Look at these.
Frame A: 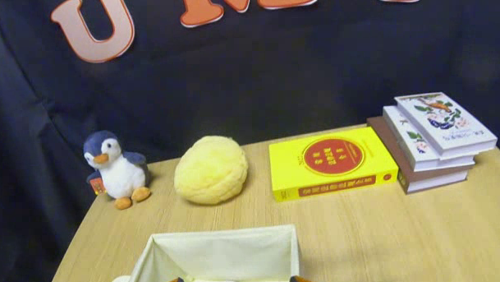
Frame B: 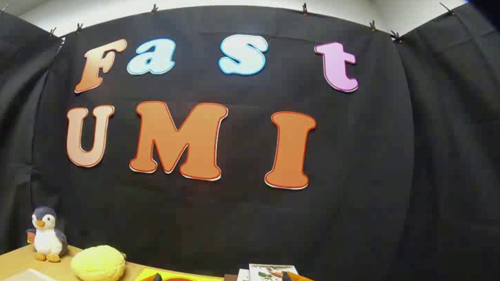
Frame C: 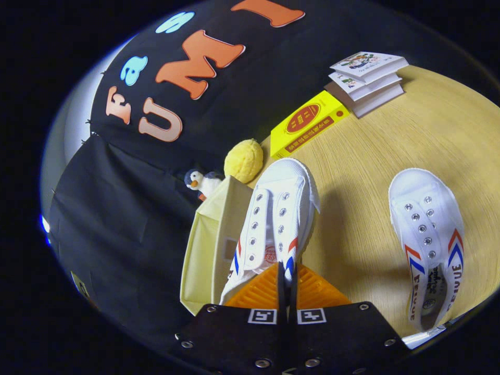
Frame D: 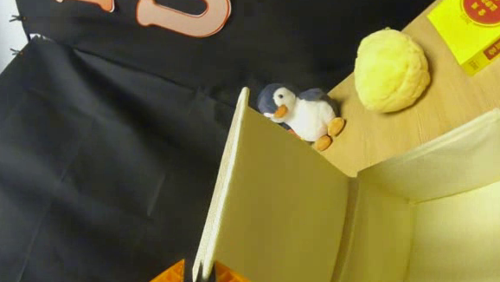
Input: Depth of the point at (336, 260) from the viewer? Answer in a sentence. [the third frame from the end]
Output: The estimated depth of the point at (336, 260) from the camera is 740 mm.
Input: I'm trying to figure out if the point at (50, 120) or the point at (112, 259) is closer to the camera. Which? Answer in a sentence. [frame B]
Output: Of the point at (50, 120) and the point at (112, 259), the one in front from the camera's view is the point at (112, 259).
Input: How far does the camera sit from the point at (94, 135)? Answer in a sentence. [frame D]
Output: The estimated depth of the point at (94, 135) from the camera is 969 mm.
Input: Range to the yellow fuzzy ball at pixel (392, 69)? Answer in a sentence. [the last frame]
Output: The camera is separated from the yellow fuzzy ball at pixel (392, 69) by 448 mm.
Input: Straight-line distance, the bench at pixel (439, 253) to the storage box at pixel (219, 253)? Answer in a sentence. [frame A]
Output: The direct distance between the bench at pixel (439, 253) and the storage box at pixel (219, 253) works out to 355 mm.
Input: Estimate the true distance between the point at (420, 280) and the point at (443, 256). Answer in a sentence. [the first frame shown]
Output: As the crow flies, the point at (420, 280) to the point at (443, 256) is 66 mm.
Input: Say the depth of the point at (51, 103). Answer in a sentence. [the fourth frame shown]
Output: The point at (51, 103) appears at a camera distance of 936 mm.
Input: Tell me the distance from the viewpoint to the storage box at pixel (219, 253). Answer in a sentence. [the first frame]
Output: The depth of the storage box at pixel (219, 253) is 318 mm.
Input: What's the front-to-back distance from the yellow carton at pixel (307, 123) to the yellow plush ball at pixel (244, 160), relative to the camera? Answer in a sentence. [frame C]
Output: Subtracting the depth of the yellow carton at pixel (307, 123) from that of the yellow plush ball at pixel (244, 160) gives 144 mm.
